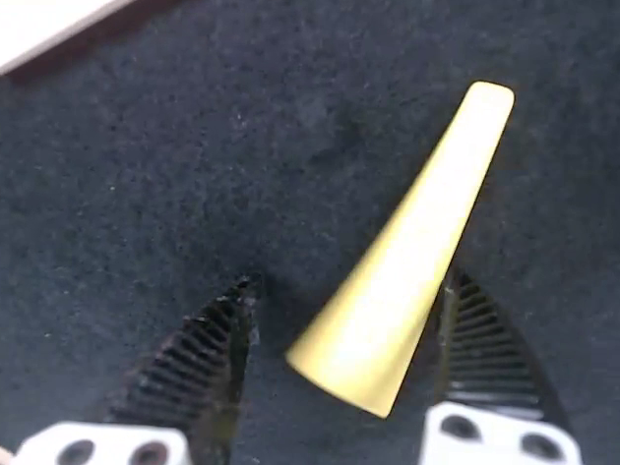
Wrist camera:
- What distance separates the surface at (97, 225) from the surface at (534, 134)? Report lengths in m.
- Straight line: 0.106 m.
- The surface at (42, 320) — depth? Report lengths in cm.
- Depth: 12.6 cm.
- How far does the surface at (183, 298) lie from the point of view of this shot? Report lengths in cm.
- Around 12.3 cm.
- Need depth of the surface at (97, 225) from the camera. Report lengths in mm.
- That's 112 mm.
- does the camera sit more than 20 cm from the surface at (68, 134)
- nope
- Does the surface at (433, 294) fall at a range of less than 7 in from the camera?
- yep
